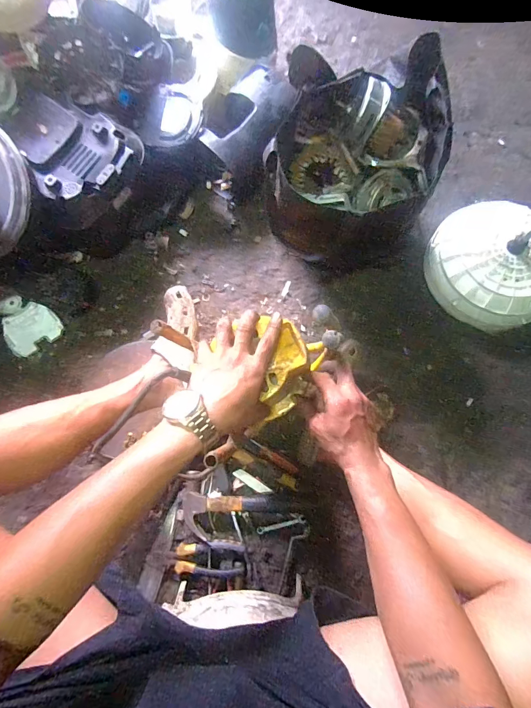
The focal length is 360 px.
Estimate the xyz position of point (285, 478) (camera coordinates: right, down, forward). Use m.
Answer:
(0.041, 0.253, 0.730)

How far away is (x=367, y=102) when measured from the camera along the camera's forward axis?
0.584m

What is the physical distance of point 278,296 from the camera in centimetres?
86.5

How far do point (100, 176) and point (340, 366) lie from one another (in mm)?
573

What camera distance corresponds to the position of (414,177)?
691 mm

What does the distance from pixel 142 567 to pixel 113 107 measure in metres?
0.928

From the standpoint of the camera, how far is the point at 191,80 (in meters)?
0.866

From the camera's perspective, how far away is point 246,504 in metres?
0.720

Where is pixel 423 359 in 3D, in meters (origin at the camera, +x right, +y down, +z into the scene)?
(0.353, 0.011, 0.807)

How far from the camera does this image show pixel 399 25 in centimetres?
102.8

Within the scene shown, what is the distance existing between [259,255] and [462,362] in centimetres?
52.4

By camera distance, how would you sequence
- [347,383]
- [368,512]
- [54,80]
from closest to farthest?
[368,512] → [347,383] → [54,80]

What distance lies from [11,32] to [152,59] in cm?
27.2

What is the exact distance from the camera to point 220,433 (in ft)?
1.267

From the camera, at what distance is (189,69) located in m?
0.866

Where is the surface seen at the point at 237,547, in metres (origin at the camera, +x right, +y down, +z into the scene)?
(-0.055, 0.381, 0.709)

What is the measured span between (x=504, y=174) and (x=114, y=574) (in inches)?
46.80

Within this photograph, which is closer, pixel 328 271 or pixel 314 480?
pixel 314 480

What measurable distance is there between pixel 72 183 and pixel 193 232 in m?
0.281

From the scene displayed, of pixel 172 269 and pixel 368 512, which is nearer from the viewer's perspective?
pixel 368 512

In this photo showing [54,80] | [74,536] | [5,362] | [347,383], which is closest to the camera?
[74,536]

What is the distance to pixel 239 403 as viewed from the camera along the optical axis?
0.400 m

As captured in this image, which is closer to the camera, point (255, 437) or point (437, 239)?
point (255, 437)
